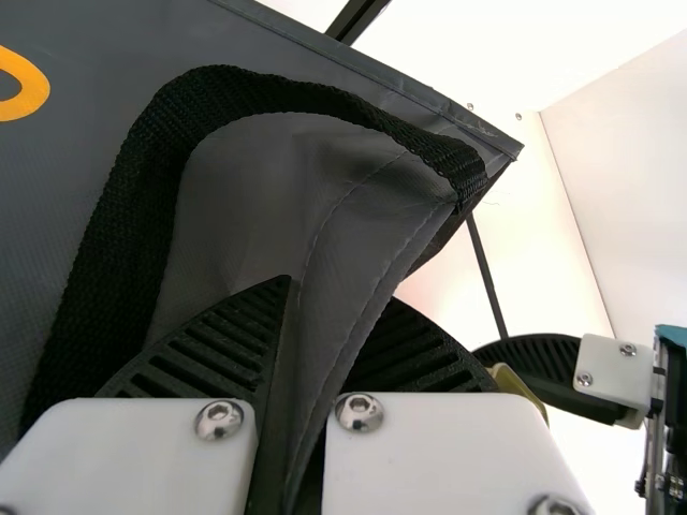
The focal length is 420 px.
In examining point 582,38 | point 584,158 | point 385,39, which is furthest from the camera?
point 584,158

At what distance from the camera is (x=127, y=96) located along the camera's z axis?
0.577ft

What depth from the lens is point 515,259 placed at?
58.2 centimetres

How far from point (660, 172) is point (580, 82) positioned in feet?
0.62

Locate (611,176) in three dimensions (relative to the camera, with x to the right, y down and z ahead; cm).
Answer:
(43.3, -12.0, 67.1)

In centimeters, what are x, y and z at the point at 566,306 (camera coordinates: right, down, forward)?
(33.6, 8.4, 62.8)

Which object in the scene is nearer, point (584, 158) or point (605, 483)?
point (605, 483)

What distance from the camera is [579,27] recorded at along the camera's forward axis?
0.53m

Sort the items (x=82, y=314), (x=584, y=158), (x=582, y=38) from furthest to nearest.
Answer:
1. (x=584, y=158)
2. (x=582, y=38)
3. (x=82, y=314)

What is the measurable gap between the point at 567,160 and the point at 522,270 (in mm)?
270

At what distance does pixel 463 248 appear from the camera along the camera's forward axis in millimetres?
521

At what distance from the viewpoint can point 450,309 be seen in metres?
0.48

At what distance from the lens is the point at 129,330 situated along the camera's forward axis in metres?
0.14

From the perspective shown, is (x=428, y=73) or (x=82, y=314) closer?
(x=82, y=314)

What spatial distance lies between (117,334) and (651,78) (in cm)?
77.8

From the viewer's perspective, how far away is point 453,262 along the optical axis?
0.50 meters

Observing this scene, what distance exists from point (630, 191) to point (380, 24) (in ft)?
1.60

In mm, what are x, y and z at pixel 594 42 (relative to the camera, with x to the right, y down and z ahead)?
(343, -286, 568)

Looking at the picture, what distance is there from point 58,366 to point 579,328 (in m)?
0.68

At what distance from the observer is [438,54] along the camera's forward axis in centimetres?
50.8

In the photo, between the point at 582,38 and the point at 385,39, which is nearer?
the point at 385,39

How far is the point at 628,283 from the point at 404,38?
52.8 centimetres

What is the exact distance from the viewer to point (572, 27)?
20.54 inches
